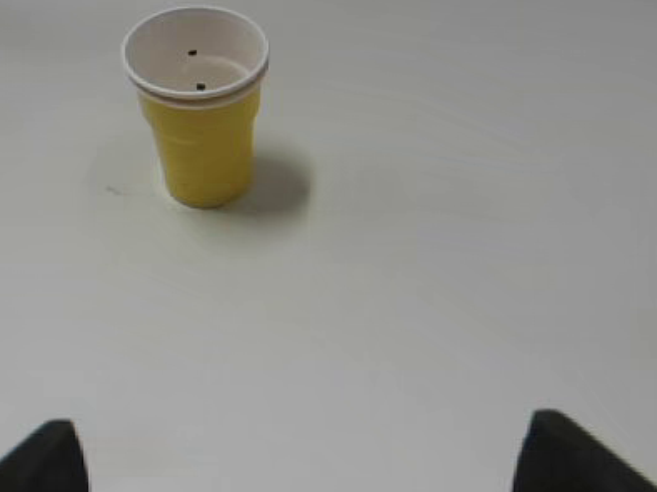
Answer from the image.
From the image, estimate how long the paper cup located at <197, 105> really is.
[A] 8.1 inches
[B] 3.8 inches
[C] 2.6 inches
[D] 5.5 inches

[B] 3.8 inches

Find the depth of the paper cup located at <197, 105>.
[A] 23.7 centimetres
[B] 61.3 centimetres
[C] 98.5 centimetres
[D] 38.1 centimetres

[D] 38.1 centimetres

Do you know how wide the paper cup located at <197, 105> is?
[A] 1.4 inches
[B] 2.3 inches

[B] 2.3 inches

